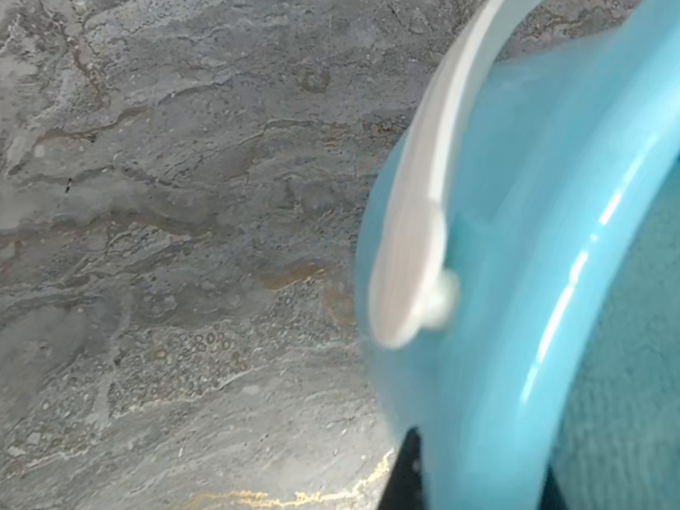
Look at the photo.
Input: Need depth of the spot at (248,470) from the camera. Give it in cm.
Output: 26.4 centimeters
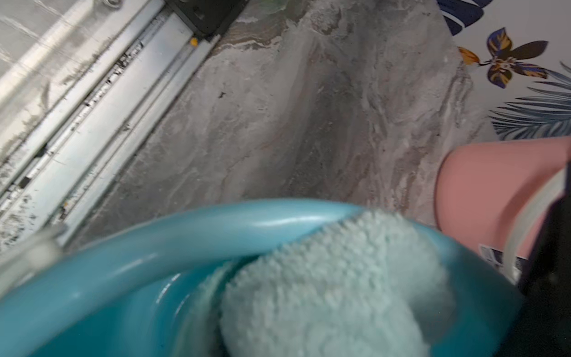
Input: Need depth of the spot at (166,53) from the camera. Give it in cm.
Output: 23.9 centimeters
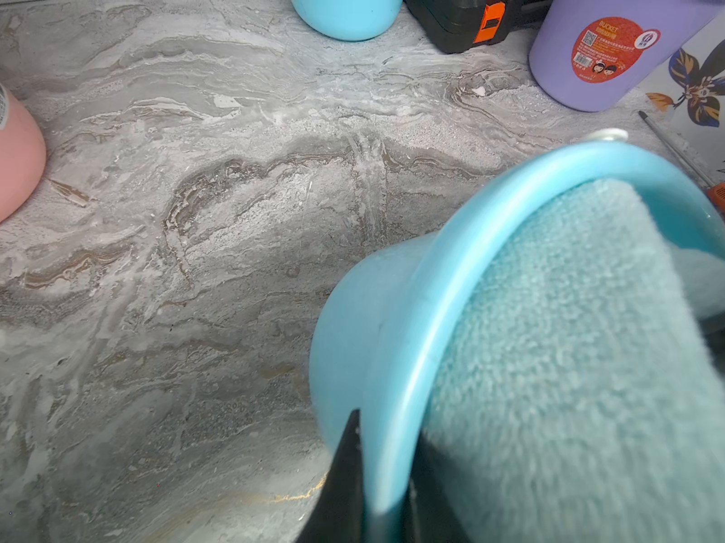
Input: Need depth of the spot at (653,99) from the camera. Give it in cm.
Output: 43.6 centimeters
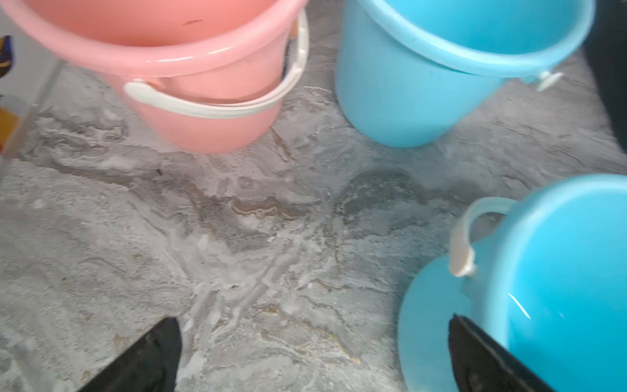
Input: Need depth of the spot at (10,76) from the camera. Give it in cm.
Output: 30.2 centimeters
